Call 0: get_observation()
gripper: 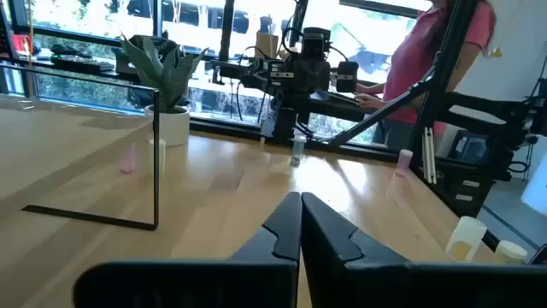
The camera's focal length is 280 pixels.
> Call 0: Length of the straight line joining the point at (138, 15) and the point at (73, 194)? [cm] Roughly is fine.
176 cm
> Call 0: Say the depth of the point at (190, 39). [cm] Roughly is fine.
138 cm
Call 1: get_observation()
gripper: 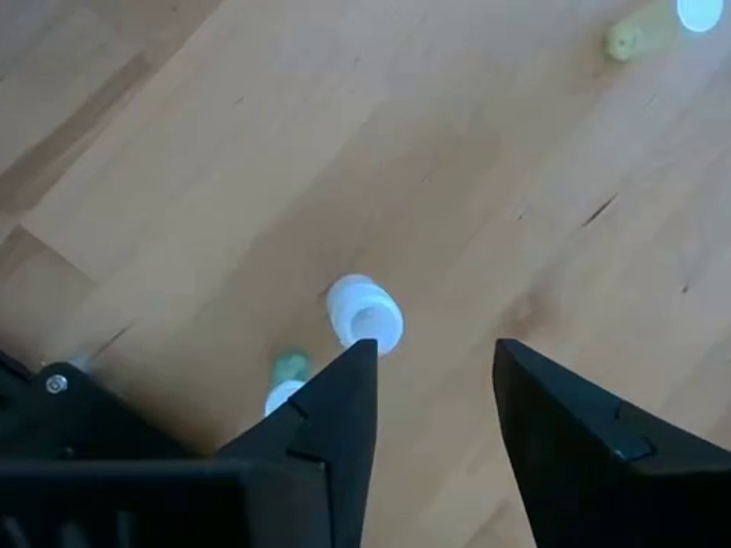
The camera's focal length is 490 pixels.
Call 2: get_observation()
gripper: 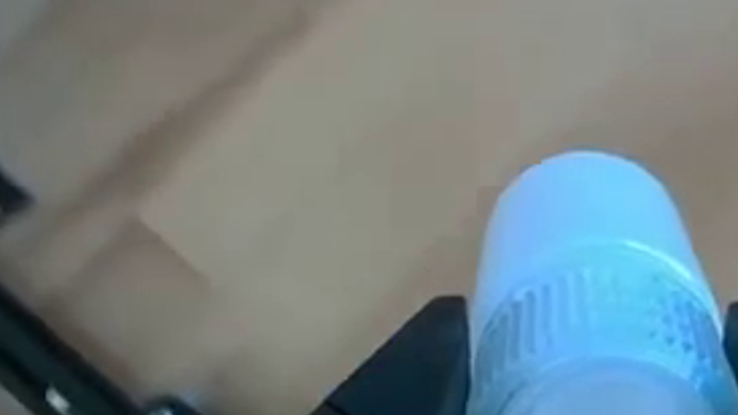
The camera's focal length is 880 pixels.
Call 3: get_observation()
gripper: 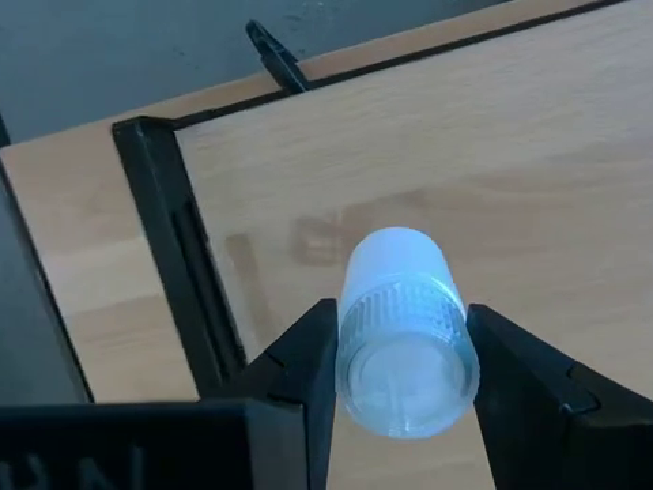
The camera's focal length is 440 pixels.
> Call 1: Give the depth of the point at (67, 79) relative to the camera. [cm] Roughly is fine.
25 cm
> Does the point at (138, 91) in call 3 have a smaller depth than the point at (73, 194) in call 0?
no
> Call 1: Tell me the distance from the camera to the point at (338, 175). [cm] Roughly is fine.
28 cm
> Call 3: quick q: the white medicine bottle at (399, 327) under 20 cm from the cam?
yes
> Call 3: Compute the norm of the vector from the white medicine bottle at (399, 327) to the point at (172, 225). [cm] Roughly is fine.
10 cm
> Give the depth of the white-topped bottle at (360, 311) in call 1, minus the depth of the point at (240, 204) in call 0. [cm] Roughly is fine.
-21 cm
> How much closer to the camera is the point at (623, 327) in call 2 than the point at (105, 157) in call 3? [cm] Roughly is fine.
26 cm
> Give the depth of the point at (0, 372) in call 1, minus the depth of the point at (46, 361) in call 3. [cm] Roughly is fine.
-115 cm
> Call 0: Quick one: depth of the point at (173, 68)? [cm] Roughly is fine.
58 cm
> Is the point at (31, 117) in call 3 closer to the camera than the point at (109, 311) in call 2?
no
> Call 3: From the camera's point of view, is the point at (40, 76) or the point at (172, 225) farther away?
the point at (40, 76)
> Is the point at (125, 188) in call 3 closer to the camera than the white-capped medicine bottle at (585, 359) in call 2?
no
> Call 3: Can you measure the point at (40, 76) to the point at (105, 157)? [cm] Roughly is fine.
109 cm
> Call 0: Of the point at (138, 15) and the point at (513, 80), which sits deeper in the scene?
the point at (138, 15)
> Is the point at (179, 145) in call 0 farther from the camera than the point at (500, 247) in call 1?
yes
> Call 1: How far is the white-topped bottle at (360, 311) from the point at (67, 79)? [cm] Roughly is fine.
19 cm
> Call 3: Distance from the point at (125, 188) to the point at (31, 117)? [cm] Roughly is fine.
111 cm
